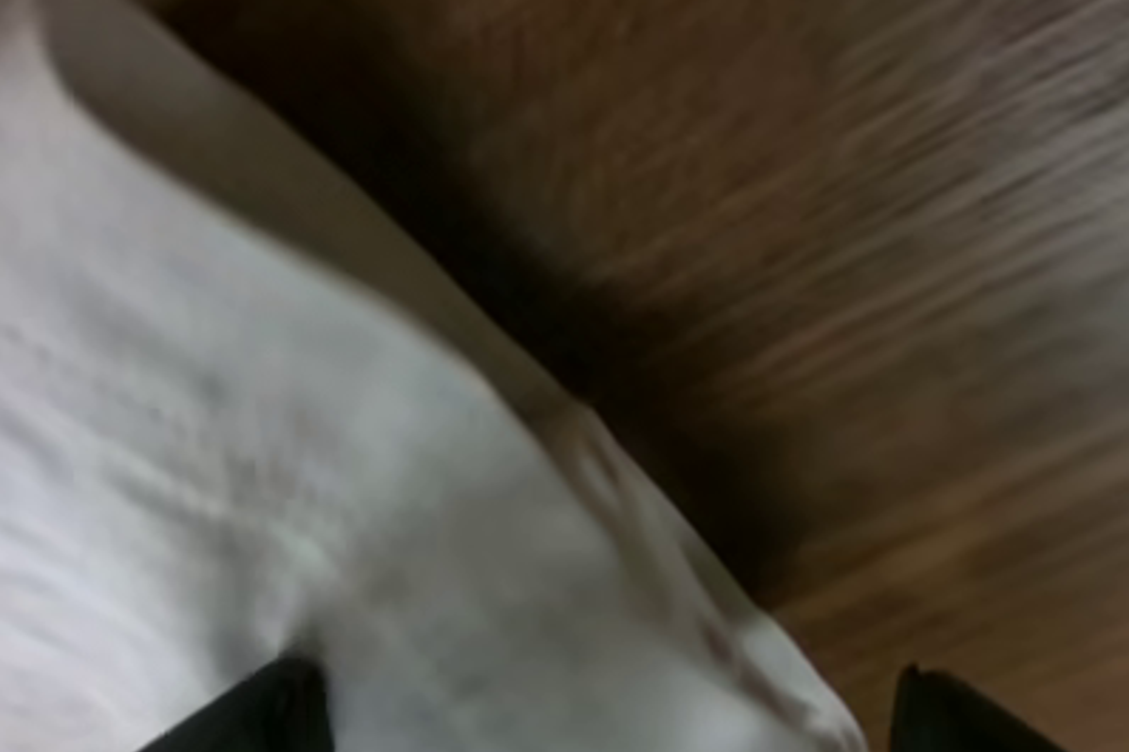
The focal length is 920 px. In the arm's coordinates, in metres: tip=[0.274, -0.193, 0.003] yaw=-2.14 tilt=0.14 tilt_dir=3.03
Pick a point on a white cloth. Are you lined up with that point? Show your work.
White cloth: at (129, 455)
Where the gripper would land: (604, 657)
Offset right in the image ≈ -0.045 m
Offset up in the image ≈ 0.026 m
Image right, in the arm's axes = (cos(yaw), sin(yaw)) = (cos(-2.14), sin(-2.14)) = (-0.539, -0.842)
Image up, in the arm's axes = (-sin(yaw), cos(yaw)) = (0.842, -0.539)
Move = offset right · image right + offset up · image up = -0.045 · (-0.539, -0.842) + 0.026 · (0.842, -0.539) = (0.046, 0.024) m
Goal = tip + move = (0.274, -0.193) + (0.046, 0.024) = (0.320, -0.169) m
Length of the move = √(0.046² + 0.024²) = 0.052 m
Lined up (within 0.02 m)? 0.052 ≥ 0.02, so no
